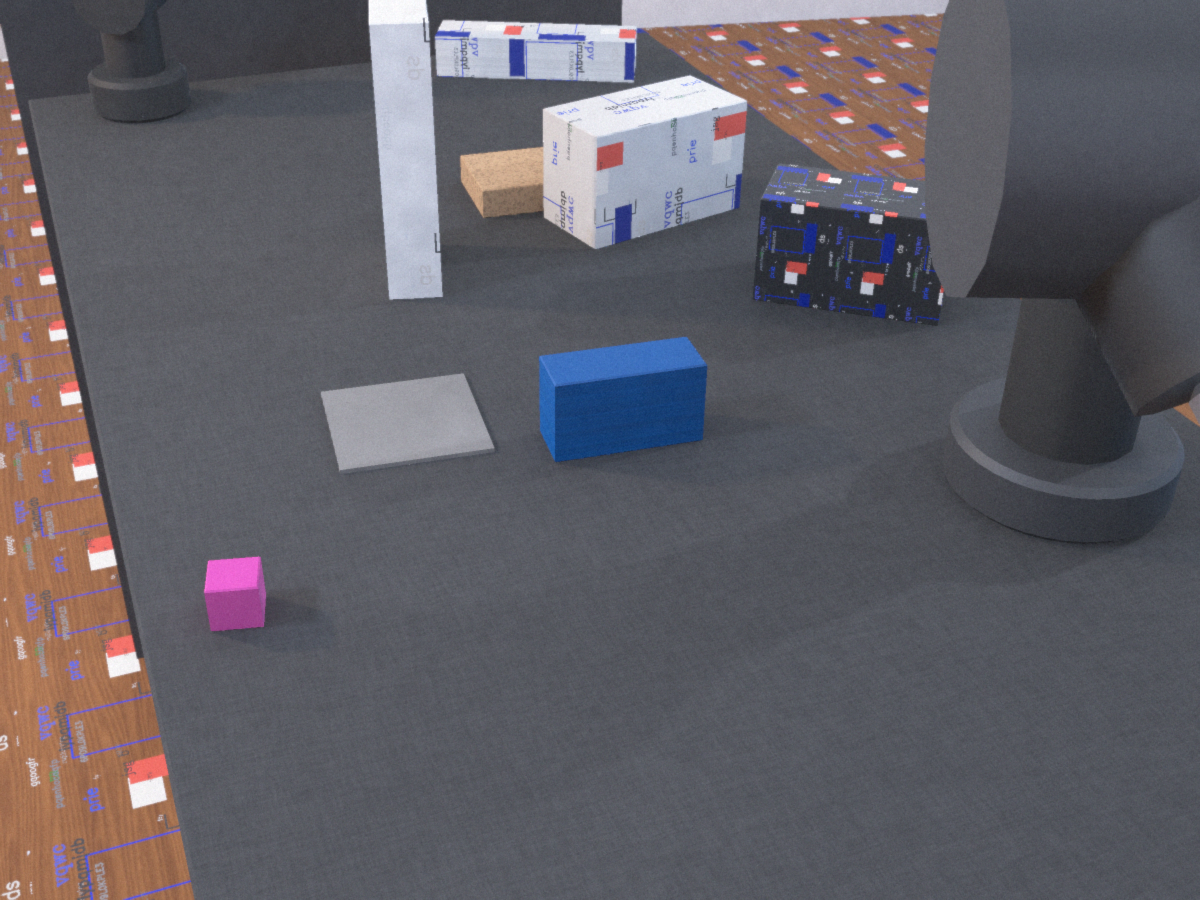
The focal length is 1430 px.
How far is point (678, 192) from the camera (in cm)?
105.2
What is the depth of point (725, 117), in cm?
104.5
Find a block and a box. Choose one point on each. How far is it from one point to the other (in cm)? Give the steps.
Block: at (235, 593), depth: about 66.3 cm
Box: at (406, 146), depth: about 90.3 cm
Offset across the image: about 26.3 cm
Depth offset = 90.3 - 66.3 = 24.0 cm
Distance = sqrt(offset across the image^2 + depth offset^2) = sqrt(26.3^2 + 24.0^2) = 35.6 cm
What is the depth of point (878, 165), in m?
3.107
